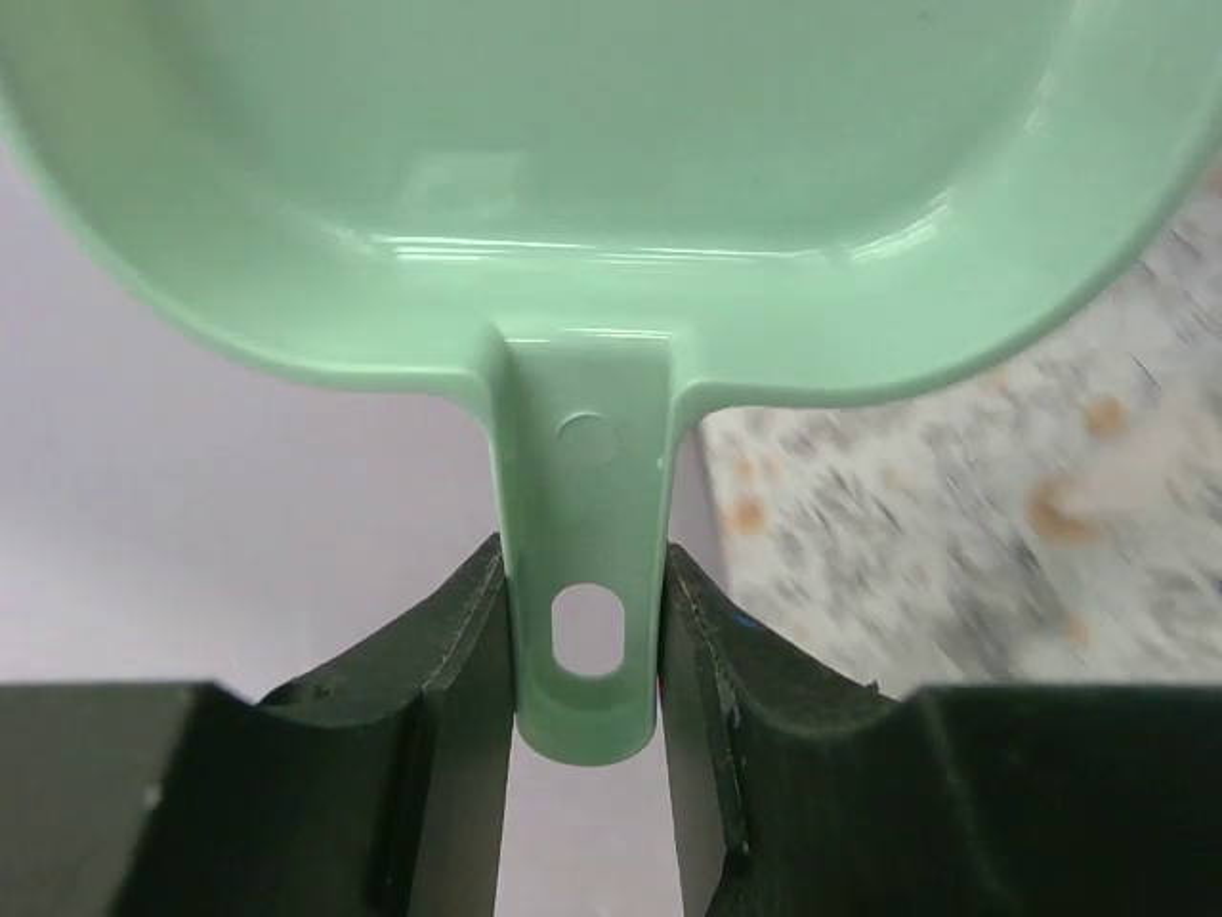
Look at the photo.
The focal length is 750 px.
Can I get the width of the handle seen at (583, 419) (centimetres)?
It's about 2.5 centimetres across.

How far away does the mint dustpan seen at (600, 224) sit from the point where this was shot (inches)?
It's about 4.7 inches away.

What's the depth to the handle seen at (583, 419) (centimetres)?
Roughly 10.9 centimetres from the viewpoint.

